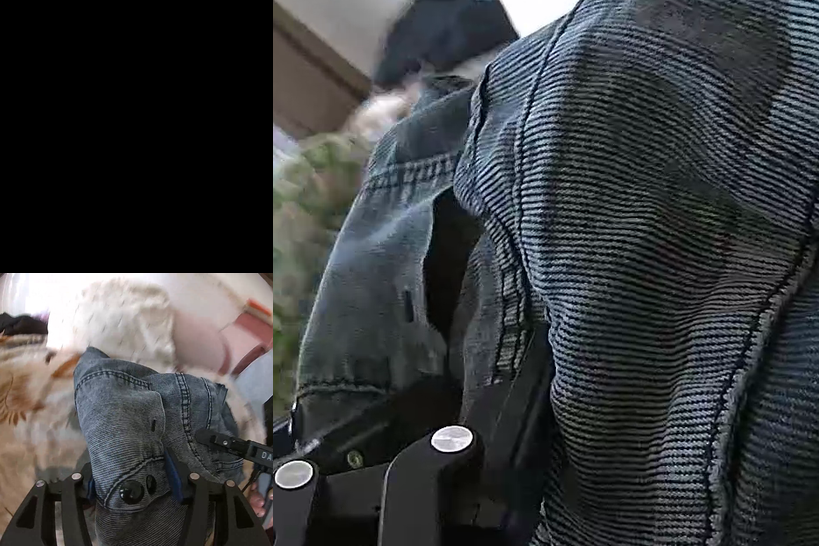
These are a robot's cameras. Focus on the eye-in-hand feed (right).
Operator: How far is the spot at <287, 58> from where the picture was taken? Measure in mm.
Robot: About 1114mm from the camera.
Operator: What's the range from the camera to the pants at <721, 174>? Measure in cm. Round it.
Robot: It's about 9cm away.
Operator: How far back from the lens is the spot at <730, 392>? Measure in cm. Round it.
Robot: 8cm, roughly.
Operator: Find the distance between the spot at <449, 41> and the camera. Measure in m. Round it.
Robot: It's roughly 0.59m from the lens.
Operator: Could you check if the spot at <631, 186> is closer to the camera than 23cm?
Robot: Yes
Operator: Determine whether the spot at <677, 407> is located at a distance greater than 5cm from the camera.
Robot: Yes
